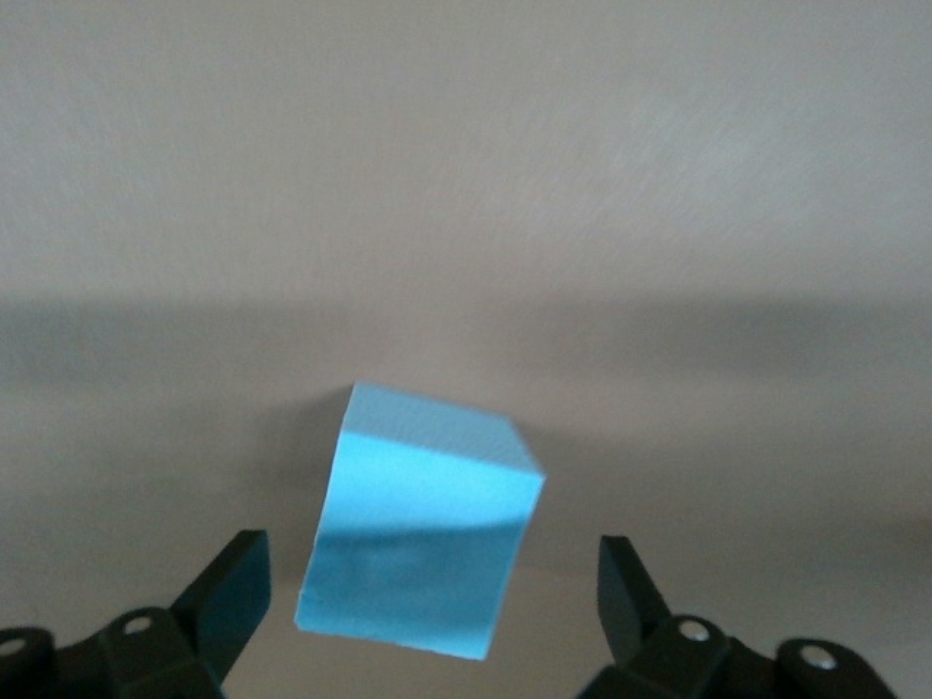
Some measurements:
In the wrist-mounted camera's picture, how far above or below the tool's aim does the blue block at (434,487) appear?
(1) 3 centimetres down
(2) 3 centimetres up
2
